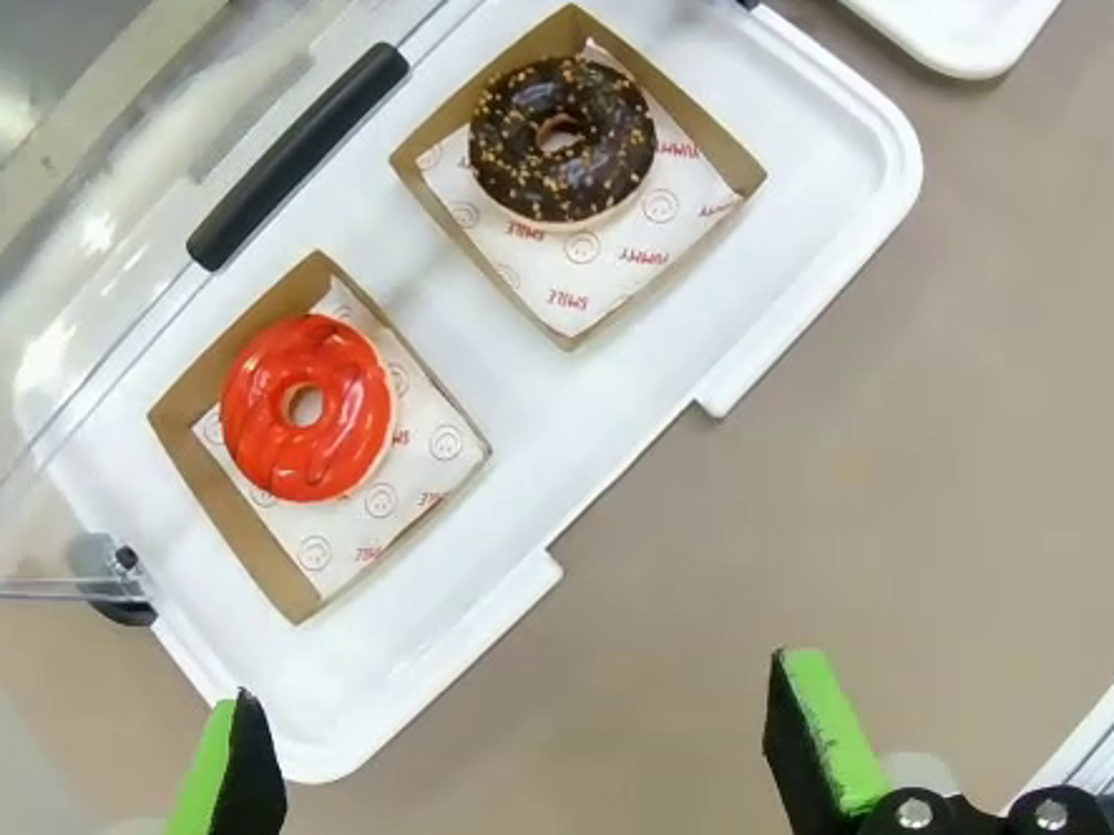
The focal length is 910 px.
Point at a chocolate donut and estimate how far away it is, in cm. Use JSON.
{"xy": [579, 101], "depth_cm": 42.5}
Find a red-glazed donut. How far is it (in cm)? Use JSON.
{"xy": [305, 461], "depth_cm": 43.6}
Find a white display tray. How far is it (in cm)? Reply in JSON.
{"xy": [340, 680], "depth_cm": 43.5}
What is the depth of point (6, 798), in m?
1.477
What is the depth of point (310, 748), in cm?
43.0
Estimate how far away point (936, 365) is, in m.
0.398
